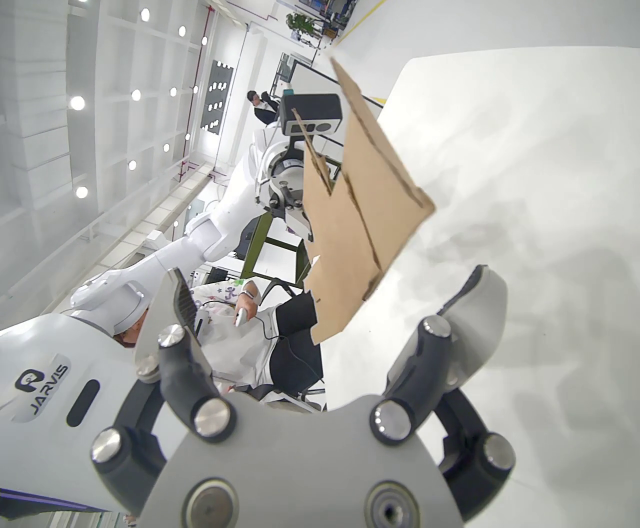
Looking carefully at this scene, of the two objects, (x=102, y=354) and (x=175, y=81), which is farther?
(x=175, y=81)

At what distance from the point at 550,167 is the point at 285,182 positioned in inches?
10.70

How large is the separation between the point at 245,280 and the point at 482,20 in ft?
6.09

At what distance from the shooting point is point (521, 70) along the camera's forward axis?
0.23 m

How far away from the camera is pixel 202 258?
563 millimetres

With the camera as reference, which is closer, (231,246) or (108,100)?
(231,246)

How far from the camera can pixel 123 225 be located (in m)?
5.24

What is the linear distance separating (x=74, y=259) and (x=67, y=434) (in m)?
5.66

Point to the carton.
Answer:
(356,221)

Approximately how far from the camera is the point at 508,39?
38.12 inches

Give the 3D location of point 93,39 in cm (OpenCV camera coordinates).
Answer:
(-349.2, -337.2, 338.0)

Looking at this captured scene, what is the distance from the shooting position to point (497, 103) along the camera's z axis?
0.841 feet

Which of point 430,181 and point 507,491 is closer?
point 507,491

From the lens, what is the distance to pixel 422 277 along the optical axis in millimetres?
308

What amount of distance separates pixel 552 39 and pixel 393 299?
4.110ft

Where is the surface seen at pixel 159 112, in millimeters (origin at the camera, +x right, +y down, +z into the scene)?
(-3531, -3191, 5323)

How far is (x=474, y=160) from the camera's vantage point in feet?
0.90

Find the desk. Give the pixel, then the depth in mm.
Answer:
(525,151), 215 mm

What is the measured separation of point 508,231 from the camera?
0.21 meters
